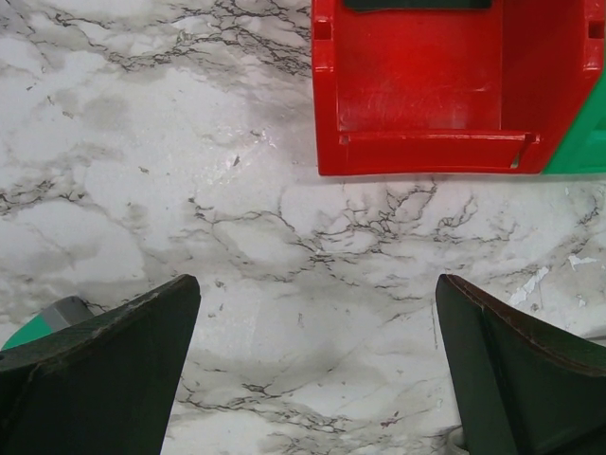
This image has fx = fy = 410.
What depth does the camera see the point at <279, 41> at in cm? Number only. 24.3
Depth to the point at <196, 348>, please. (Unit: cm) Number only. 26.0
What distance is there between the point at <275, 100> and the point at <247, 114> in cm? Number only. 1.8
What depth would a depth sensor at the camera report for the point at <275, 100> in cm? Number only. 24.5
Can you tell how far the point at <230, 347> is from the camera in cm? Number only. 25.8
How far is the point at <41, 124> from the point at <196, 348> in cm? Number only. 16.2
